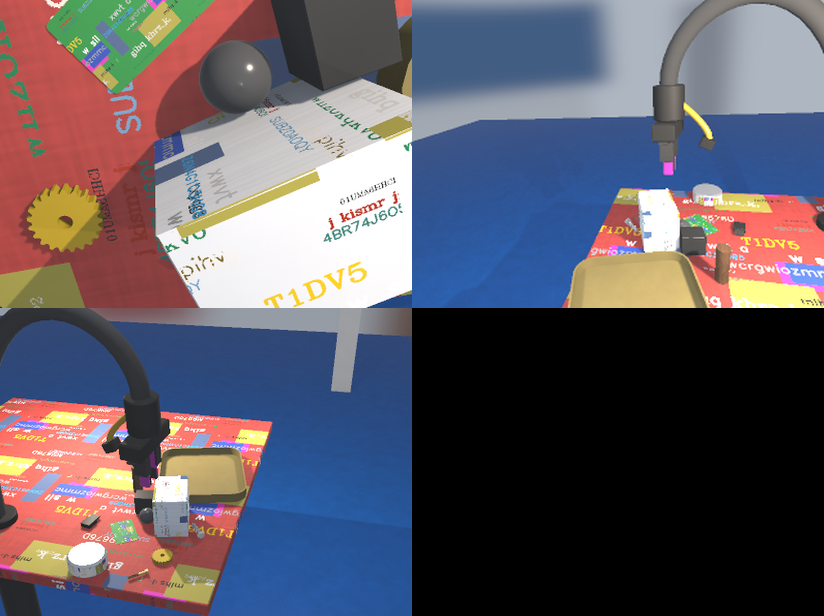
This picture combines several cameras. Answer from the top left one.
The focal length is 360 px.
* **farthest of the block located at 338,20 and the card located at 136,2:** the card
* **the ball located at 235,77 rearward offset from the box located at 309,204:** 0.04m
* **the gear located at 71,207 distance to camera:** 0.23m
* **the spot at pixel 41,186 distance to camera:** 0.23m
* **the spot at pixel 89,131-the spot at pixel 207,191 closer to camera:** the spot at pixel 207,191
